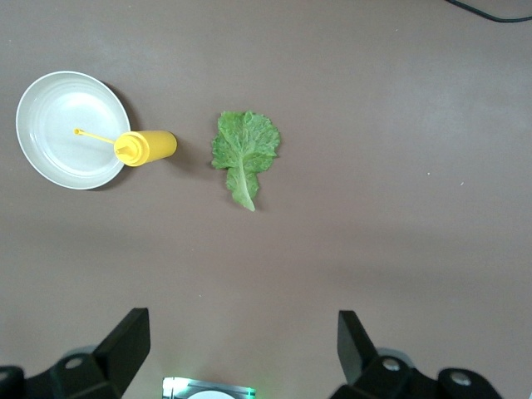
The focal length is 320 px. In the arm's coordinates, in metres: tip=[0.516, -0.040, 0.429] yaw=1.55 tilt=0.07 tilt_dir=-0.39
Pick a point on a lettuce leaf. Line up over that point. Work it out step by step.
Lettuce leaf: at (246, 140)
Going straight down, the gripper lands at: (265, 190)
Offset right in the picture ≈ -0.031 m
Offset up in the picture ≈ 0.089 m
Picture right, in the arm's axes = (cos(yaw), sin(yaw)) = (cos(1.55), sin(1.55)) = (0.021, 1.000)
Picture up, in the arm's axes = (-sin(yaw), cos(yaw)) = (-1.000, 0.021)
Move = offset right × picture right + offset up × picture up = -0.031 × (0.021, 1.000) + 0.089 × (-1.000, 0.021) = (-0.090, -0.029) m
Goal = tip + move = (0.516, -0.040) + (-0.090, -0.029) = (0.426, -0.069) m
Length of the move = √((-0.090)² + (-0.029)²) = 0.095 m
Already lined up (within 0.02 m)? 0.095 ≥ 0.02, so no
